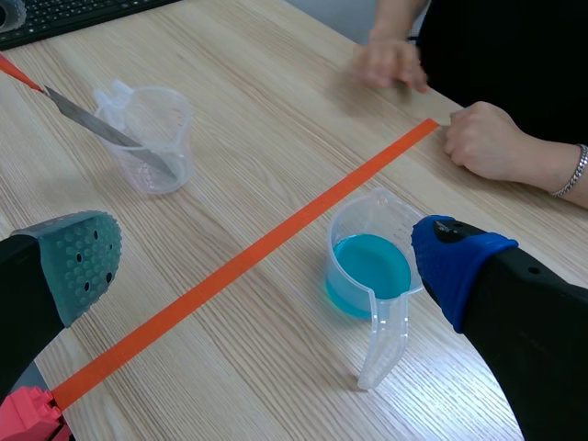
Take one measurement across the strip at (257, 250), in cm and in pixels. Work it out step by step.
True size ~ 52.6 cm
Edges: (56, 401), (431, 120)
Size in pixels = sqrt((431 - 56)**2 + (401 - 120)**2) = 469 px
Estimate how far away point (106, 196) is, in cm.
39.8
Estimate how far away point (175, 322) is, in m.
0.33
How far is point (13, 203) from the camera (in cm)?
38.5
